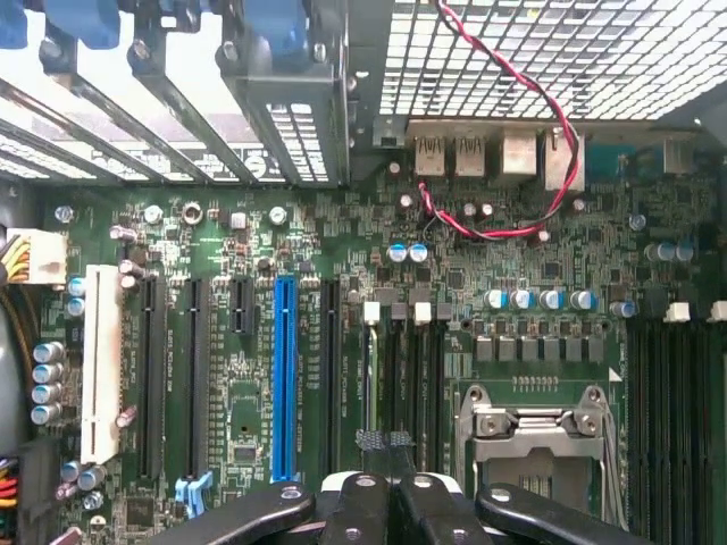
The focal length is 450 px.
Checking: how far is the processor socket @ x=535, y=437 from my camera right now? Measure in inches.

~7.9 inches.

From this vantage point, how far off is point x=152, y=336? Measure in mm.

~199 millimeters.

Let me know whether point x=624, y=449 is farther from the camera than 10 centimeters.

Yes.

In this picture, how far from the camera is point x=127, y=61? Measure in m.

~0.102 meters.

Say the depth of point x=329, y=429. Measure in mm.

~202 millimeters.

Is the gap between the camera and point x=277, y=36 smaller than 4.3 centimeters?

No.

